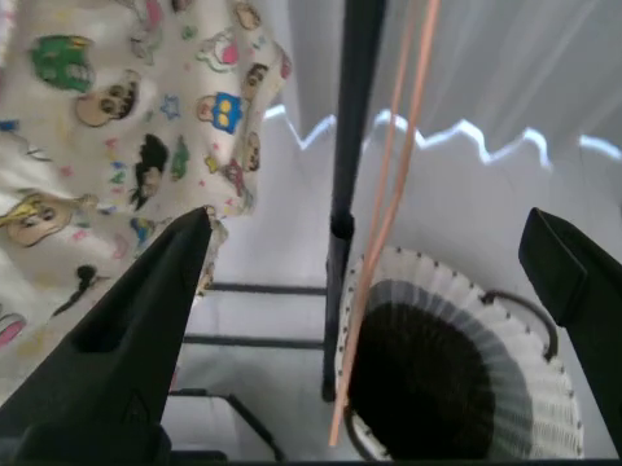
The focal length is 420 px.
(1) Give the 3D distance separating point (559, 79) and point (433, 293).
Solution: 25.7 in.
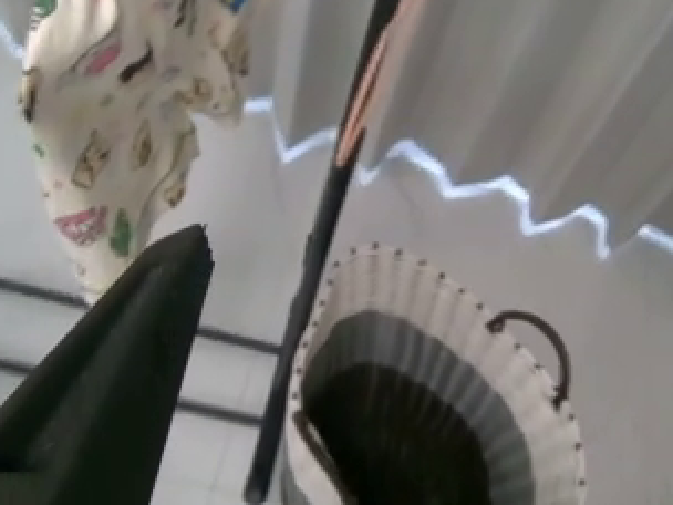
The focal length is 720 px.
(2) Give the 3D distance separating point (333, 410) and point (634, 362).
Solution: 27.6 in.
